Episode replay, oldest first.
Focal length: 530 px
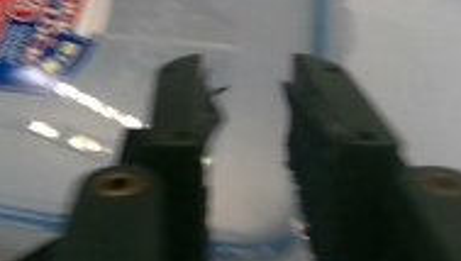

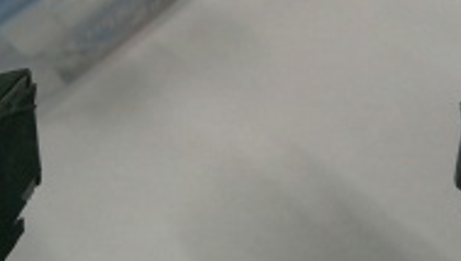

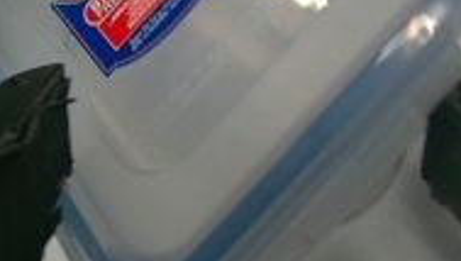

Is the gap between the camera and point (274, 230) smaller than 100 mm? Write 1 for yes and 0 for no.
1

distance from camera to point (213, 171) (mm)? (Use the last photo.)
about 80 mm

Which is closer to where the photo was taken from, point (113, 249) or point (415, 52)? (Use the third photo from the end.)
point (113, 249)

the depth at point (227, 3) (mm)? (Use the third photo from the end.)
about 183 mm

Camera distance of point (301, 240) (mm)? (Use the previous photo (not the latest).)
about 135 mm

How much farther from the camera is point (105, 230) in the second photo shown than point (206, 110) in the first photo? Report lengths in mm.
48 mm

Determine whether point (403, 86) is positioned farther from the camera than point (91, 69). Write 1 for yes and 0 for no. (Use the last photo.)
0

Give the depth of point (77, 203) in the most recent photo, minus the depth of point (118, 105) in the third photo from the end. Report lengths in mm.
-75 mm

